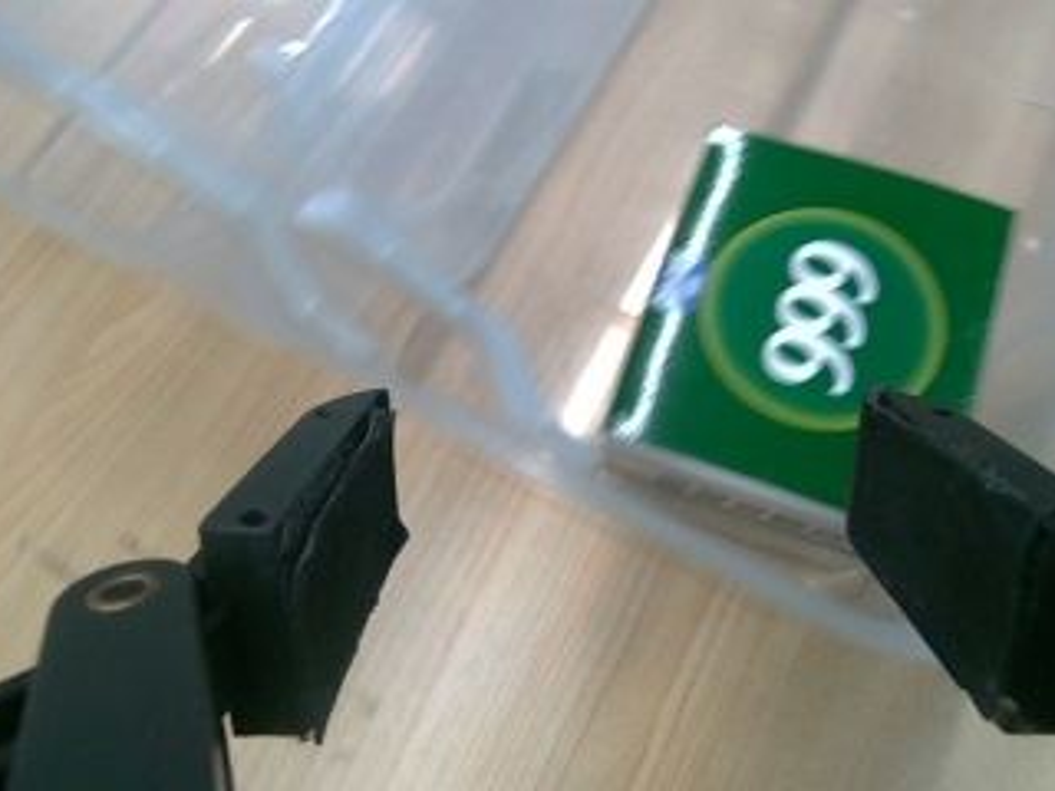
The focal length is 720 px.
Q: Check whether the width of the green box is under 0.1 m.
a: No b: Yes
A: b
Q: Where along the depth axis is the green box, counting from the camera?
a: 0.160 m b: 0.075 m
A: a
